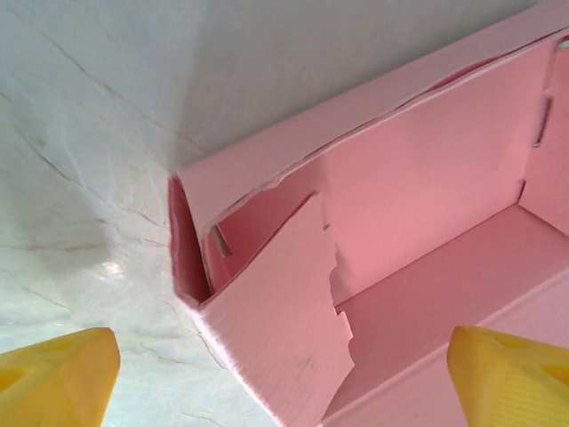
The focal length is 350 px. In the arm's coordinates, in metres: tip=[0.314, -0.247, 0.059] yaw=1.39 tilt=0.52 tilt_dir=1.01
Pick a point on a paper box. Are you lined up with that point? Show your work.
Paper box: pixel (396, 215)
Where the gripper would land: (281, 344)
Offset right in the picture ≈ 0.072 m
Offset up in the picture ≈ -0.004 m
Picture right, in the arm's axes = (cos(yaw), sin(yaw)) = (cos(1.39), sin(1.39)) = (0.180, 0.984)
Picture up, in the arm's axes = (-sin(yaw), cos(yaw)) = (-0.984, 0.180)
Move = offset right * picture right + offset up * picture up = 0.072 * (0.180, 0.984) + (-0.004) * (-0.984, 0.180) = (0.017, 0.070) m
New position = tip + move = (0.314, -0.247) + (0.017, 0.070) = (0.331, -0.177) m
Distance to move = sqrt(0.017^2 + 0.070^2) = 0.072 m
Lined up (within 0.02 m)? 0.072 >= 0.02, so no
